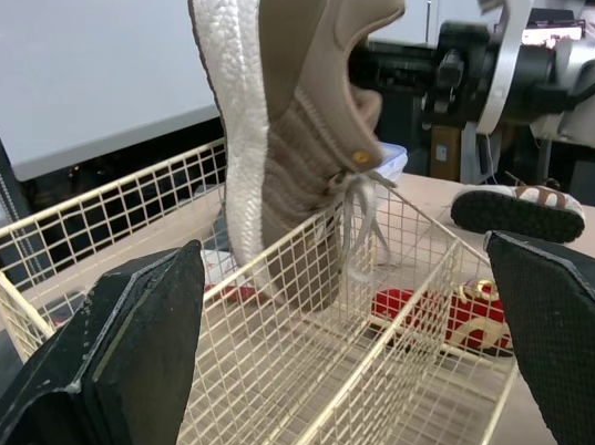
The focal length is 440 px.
Measured from the camera, the farther of the surface at <284, 424> and the surface at <519, 55> is the surface at <284, 424>.
Measured from the camera, the farther of the surface at <531, 188> and the surface at <557, 430> is the surface at <531, 188>.
Measured from the camera, the farther of the surface at <109, 300> and the surface at <344, 335> is the surface at <344, 335>.
